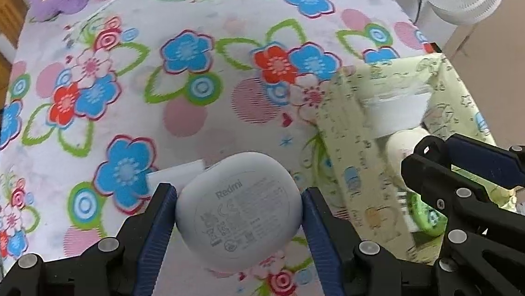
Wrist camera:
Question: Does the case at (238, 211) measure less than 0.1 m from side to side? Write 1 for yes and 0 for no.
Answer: 1

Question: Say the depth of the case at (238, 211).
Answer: 10.6 cm

